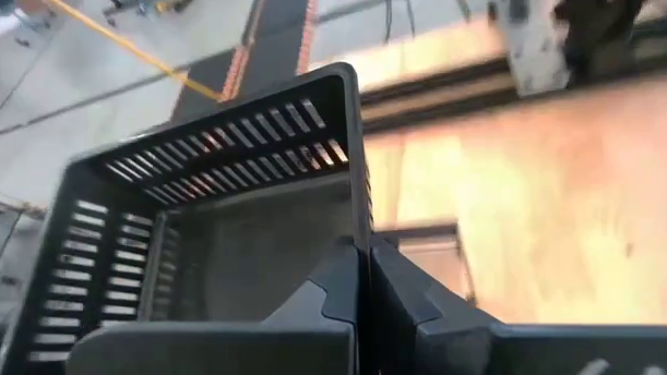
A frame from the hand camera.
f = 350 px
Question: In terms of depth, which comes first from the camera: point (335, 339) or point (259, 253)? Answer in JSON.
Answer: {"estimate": "point (335, 339)"}

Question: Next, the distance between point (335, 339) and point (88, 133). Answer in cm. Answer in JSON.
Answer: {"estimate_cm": 331.8}

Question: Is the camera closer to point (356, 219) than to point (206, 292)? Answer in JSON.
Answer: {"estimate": true}

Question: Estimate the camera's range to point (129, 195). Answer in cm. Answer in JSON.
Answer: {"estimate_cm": 20.4}

